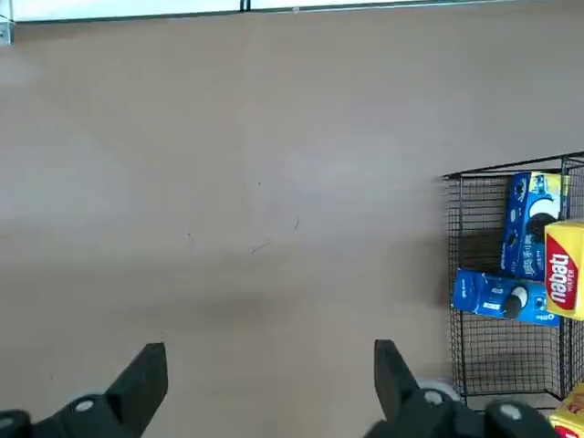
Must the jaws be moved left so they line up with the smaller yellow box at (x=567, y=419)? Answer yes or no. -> no
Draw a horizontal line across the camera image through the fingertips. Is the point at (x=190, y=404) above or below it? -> below
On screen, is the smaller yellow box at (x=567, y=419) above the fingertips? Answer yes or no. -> no
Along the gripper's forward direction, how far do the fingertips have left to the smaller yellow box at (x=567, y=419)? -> about 7.5 inches
